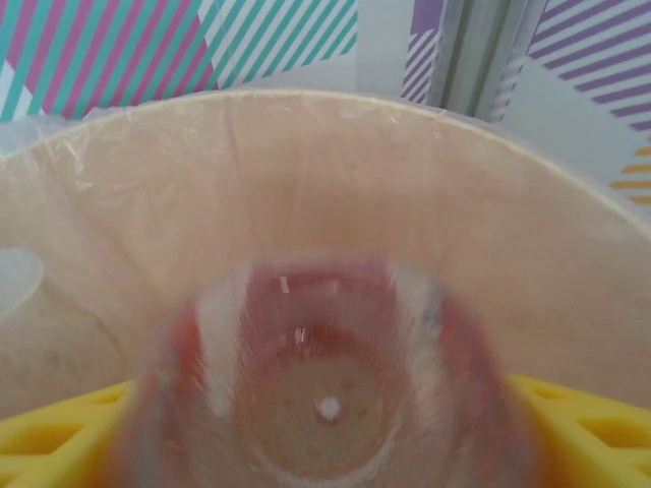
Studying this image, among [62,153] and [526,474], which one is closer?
[526,474]

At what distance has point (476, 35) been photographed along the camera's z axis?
0.794 feet

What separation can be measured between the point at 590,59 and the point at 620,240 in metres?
0.153

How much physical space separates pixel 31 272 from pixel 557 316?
19.6 centimetres

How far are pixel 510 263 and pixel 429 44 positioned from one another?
18.4 centimetres

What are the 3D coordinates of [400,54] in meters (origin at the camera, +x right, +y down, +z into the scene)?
(0.052, -0.125, 0.261)

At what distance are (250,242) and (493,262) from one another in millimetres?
112

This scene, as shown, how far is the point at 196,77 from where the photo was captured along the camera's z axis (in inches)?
8.55

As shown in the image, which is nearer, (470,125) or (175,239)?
(470,125)

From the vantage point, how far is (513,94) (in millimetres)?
266

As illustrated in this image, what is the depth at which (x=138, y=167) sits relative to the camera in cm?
15.3

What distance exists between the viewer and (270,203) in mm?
181

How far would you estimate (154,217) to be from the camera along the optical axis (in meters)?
0.173

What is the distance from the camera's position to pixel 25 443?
0.069 meters

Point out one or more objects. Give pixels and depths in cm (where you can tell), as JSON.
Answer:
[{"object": "bin", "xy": [306, 173], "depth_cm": 16.6}, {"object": "bottle", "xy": [326, 398]}]

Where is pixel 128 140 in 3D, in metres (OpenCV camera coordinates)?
(-0.071, -0.038, 0.146)

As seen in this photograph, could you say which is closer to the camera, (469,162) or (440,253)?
(469,162)

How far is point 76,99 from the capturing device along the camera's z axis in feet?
0.655
